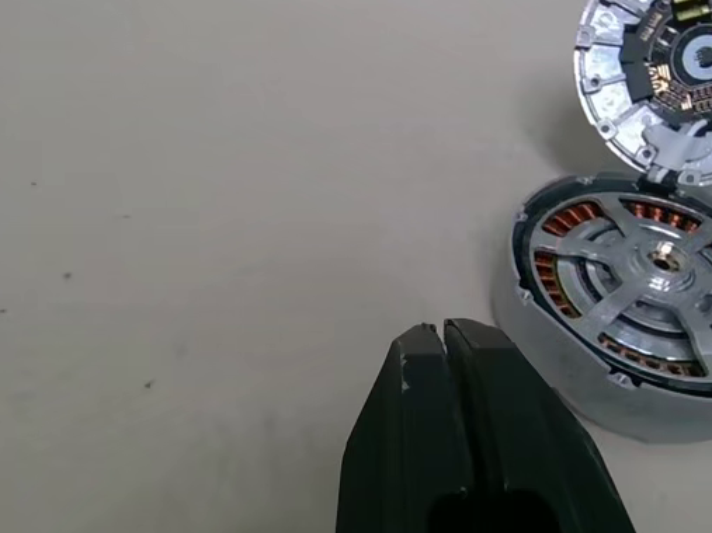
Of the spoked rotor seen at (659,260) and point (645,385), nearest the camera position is point (645,385).
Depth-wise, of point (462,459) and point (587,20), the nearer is point (462,459).
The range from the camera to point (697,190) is 19.1 centimetres.
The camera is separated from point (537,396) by 7.1 centimetres.
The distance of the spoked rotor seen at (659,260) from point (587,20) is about 9.1 centimetres.
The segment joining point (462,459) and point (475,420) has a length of 0.7 centimetres.
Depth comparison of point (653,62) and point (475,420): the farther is point (653,62).
